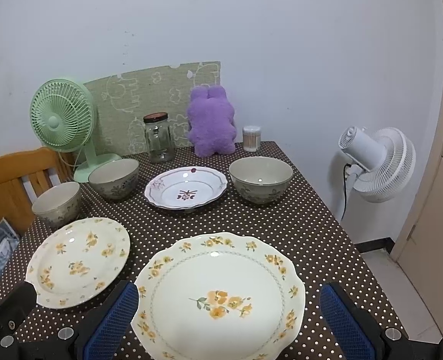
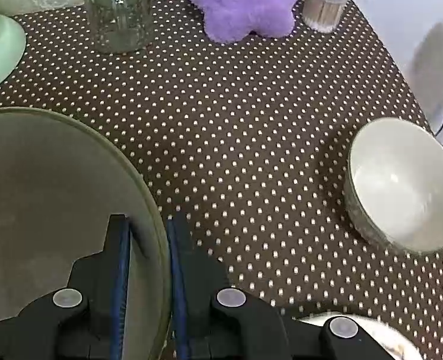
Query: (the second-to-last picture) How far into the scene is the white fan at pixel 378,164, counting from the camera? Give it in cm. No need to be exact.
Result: ~66 cm
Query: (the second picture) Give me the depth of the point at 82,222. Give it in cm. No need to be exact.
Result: ~13 cm
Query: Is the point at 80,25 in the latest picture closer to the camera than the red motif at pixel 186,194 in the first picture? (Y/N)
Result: Y
